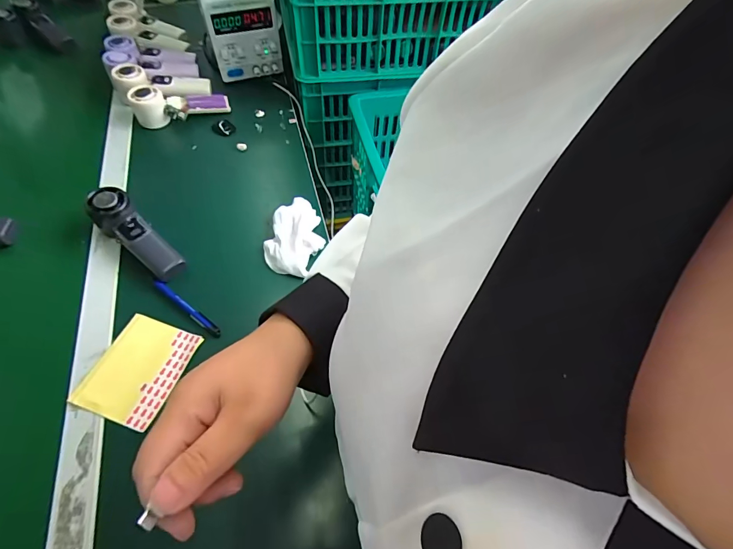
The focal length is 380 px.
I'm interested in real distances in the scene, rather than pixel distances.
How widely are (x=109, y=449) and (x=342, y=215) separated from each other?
2.468ft

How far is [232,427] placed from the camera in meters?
0.196

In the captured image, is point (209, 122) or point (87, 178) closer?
point (209, 122)

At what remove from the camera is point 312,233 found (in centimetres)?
57.9

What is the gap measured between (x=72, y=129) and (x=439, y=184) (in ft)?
5.383

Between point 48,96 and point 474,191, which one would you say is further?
point 48,96

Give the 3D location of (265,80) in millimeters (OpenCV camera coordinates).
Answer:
(-209, -403, 794)

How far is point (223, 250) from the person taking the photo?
672mm

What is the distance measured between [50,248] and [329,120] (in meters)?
0.553

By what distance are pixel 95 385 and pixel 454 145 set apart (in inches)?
18.99

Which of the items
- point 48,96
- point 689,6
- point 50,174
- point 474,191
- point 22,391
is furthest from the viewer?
point 50,174

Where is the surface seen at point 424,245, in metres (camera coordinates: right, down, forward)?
(0.027, -0.014, 0.183)

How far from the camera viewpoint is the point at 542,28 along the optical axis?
15.4 centimetres

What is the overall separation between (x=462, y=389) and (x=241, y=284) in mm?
612

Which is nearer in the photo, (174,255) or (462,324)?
(462,324)

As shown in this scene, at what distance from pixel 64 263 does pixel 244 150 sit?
366 mm

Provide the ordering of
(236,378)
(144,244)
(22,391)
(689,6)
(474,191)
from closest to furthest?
(689,6) → (474,191) → (236,378) → (144,244) → (22,391)

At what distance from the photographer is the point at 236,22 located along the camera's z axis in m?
0.704

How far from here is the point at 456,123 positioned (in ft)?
0.601

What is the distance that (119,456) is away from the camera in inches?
16.20

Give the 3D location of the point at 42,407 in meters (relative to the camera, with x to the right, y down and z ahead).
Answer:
(-0.558, 0.230, 0.660)

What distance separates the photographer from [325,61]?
0.725m

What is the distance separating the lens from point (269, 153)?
700mm
